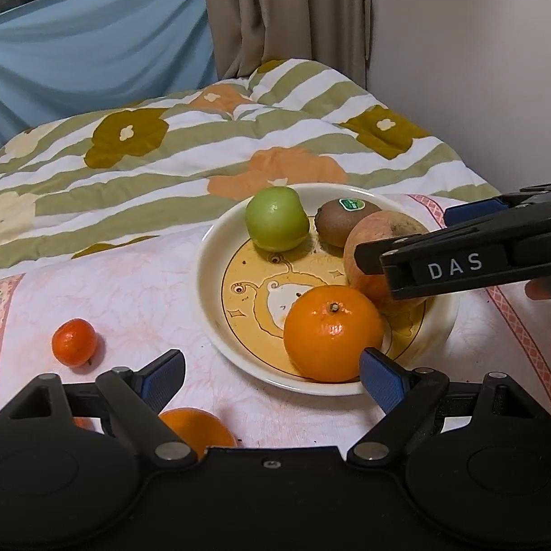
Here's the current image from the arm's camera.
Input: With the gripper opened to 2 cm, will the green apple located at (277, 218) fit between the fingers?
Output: no
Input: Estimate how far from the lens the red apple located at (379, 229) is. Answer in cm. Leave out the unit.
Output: 21.0
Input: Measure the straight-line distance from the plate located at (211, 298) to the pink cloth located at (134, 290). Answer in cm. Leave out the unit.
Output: 8.2
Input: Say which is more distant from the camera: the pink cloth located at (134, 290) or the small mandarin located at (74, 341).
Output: pink cloth
